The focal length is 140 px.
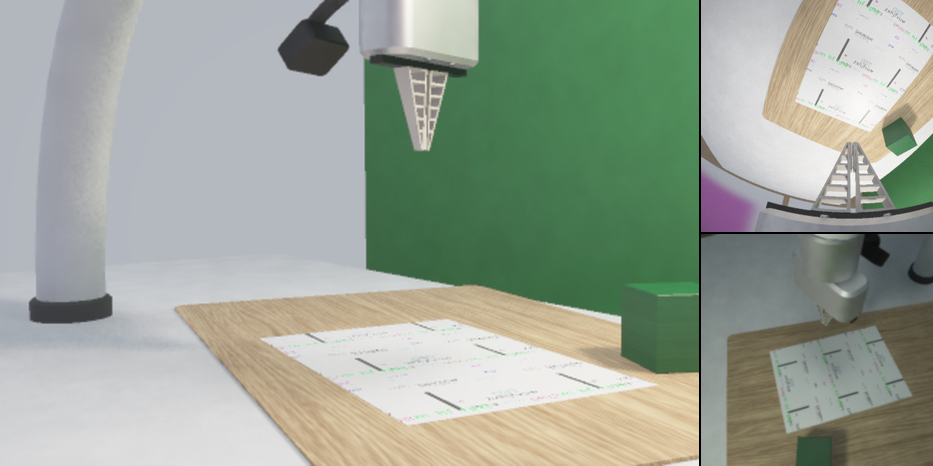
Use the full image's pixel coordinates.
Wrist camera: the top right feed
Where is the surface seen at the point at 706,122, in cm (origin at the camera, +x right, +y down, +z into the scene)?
(-53.6, 3.9, 50.2)

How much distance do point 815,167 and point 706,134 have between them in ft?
2.07

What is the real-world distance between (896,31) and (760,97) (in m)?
0.35

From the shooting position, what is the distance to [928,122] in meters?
0.29

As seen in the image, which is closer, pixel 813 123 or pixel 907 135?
pixel 907 135

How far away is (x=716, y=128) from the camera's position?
49.8 cm

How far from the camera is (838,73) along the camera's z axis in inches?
10.13

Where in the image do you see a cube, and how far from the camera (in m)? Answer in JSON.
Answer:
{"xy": [898, 137], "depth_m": 0.263}

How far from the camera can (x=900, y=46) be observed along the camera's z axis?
192 mm

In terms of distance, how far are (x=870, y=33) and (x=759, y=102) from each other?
0.32 metres

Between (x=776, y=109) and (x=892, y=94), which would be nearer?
(x=892, y=94)

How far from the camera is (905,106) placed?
27.0 centimetres

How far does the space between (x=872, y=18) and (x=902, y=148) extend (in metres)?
0.30

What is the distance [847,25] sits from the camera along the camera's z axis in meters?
0.19

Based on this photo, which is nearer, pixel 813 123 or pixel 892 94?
pixel 892 94

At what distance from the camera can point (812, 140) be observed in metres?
0.40

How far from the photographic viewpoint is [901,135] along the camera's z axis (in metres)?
0.26

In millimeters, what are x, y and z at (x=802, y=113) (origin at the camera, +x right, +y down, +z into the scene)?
(-35, -7, 341)
